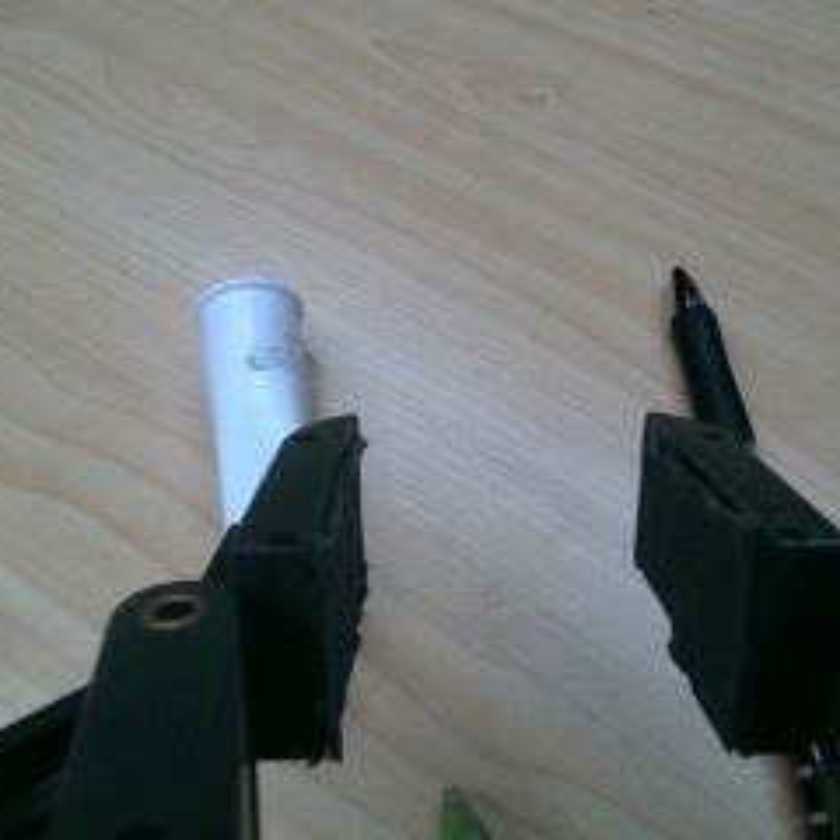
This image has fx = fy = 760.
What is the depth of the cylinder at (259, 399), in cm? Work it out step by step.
Real size ~ 2.1 cm
Endpoints: (213, 405), (310, 394)
Apparent size = sqrt((310 - 213)**2 + (405 - 394)**2) = 98 px
Depth = focal length * real size / apparent size = 760 * 2.1 / 98 = 16.3 cm
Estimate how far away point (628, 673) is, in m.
0.158
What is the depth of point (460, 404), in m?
0.190
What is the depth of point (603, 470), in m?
0.181
